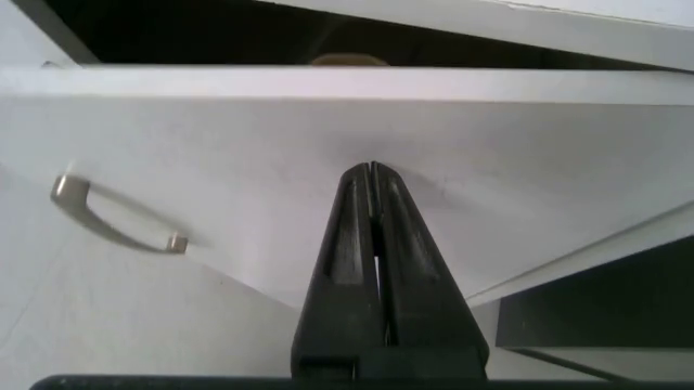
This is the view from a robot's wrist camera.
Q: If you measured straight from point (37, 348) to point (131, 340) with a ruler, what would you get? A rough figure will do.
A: 26cm
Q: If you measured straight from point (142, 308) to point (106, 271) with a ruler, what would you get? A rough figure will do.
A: 16cm
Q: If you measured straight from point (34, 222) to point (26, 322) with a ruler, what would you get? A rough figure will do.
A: 29cm
